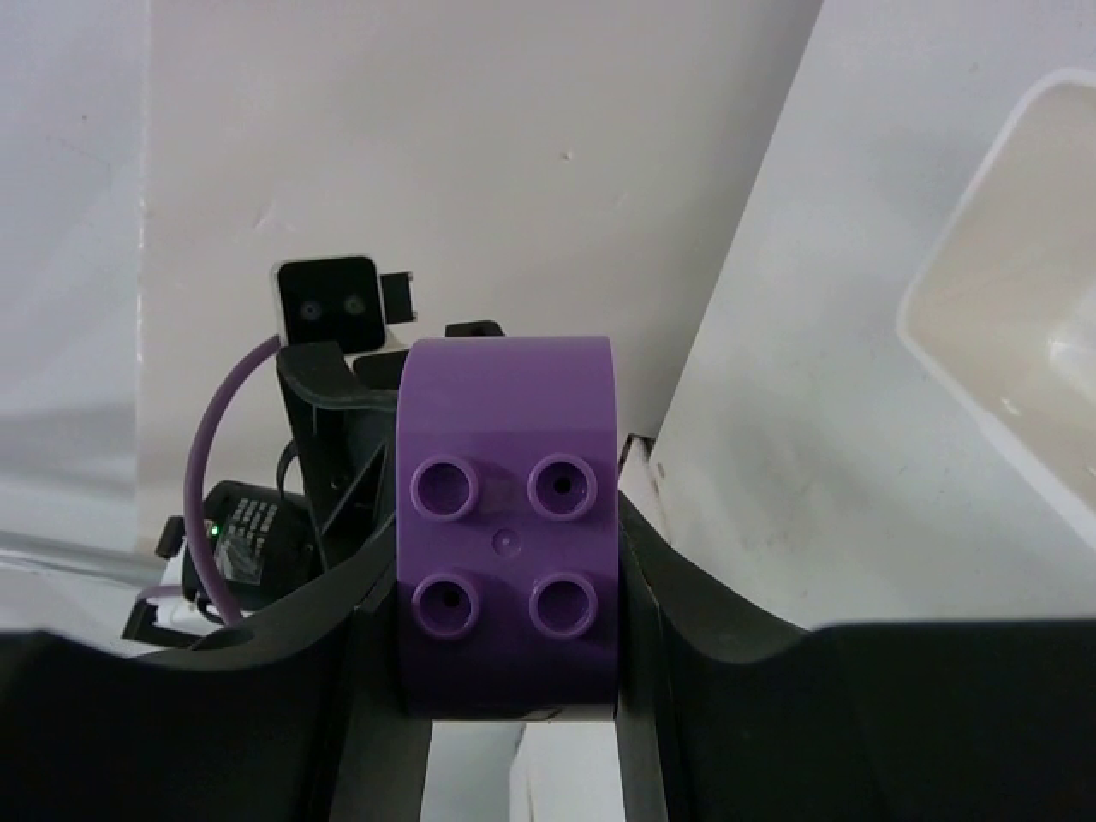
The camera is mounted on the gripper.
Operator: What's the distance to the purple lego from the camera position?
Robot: 0.096 m
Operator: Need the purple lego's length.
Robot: 0.056 m
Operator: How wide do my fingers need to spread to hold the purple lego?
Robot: 0.030 m
